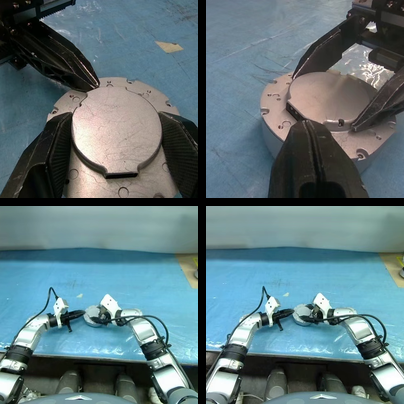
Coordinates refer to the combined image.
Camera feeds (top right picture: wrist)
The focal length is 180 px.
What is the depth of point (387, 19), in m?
0.124
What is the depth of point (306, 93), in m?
0.121
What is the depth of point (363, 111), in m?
0.104
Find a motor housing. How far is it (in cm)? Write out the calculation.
Pixel: (276, 116)
Opposite edges: (261, 106), (394, 129)
Apparent size = sqrt((394 - 261)**2 + (129 - 106)**2) = 135 px
Actual size ~ 8.5 cm
Distance from the camera = focal length * actual size / apparent size = 180 * 8.5 / 135 = 11.3 cm
